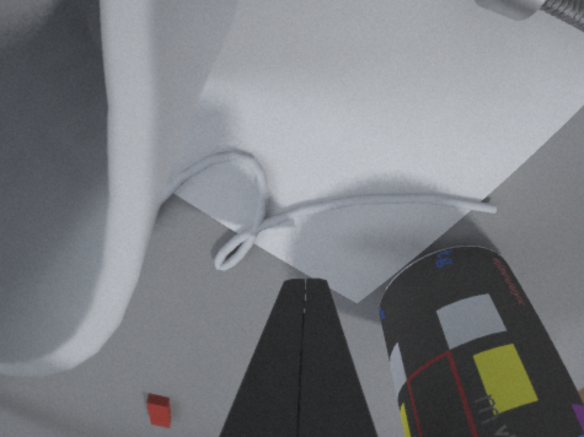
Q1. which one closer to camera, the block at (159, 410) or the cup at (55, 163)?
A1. the cup

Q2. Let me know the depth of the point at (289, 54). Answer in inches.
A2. 4.7 inches

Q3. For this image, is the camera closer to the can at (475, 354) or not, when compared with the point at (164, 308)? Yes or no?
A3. yes

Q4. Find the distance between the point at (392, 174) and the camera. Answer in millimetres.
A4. 146 millimetres

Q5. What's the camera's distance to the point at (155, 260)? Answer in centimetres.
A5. 17.7 centimetres

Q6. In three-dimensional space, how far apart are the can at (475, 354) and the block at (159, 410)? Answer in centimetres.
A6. 24.0 centimetres

